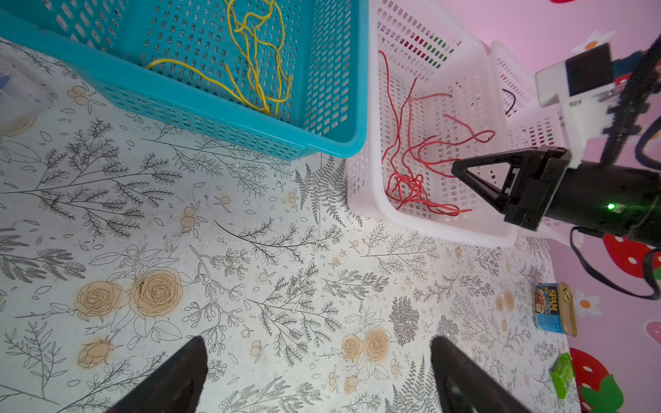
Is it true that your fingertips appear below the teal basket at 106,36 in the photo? Yes.
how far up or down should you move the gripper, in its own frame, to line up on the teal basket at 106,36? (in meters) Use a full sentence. The gripper's vertical error to the teal basket at 106,36, expressed in its own frame, is 0.131 m up.
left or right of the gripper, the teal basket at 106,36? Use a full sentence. With the gripper as reference, the teal basket at 106,36 sits to the left.
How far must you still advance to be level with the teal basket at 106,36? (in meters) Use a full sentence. The forward offset of the teal basket at 106,36 from the gripper's fingertips along the gripper's pointing direction is 0.201 m.
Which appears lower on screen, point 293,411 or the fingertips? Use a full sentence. Point 293,411 is lower in the image.
